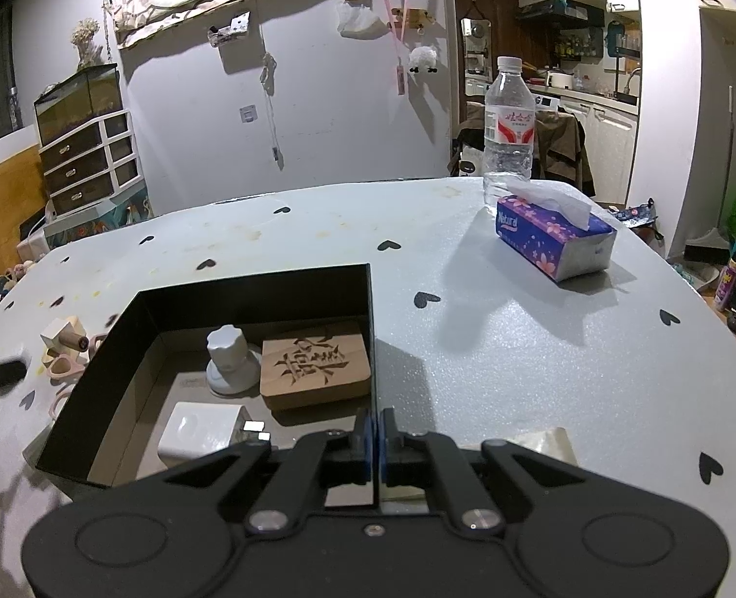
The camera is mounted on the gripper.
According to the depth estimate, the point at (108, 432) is 196 millimetres from the camera.
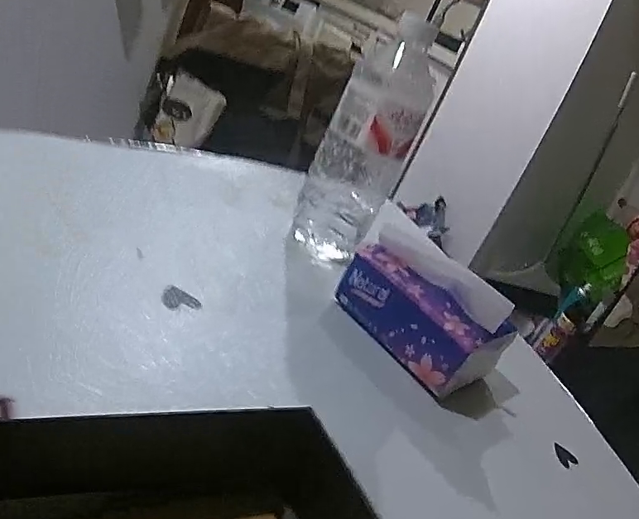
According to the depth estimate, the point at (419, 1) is 2760 millimetres from the camera.
